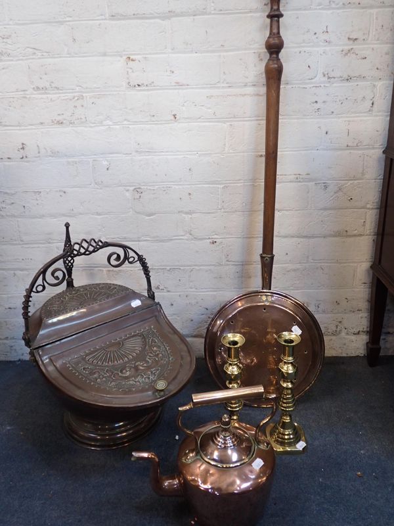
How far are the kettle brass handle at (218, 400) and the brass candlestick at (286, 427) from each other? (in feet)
1.0 feet
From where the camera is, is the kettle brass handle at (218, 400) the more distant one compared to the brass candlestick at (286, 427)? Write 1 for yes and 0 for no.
0
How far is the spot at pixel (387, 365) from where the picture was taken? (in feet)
6.3 feet
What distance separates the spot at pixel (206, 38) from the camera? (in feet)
5.5 feet
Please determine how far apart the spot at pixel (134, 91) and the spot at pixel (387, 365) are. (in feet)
3.2 feet
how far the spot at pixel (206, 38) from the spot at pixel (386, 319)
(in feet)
2.9 feet
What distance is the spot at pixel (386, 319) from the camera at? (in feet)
6.4 feet
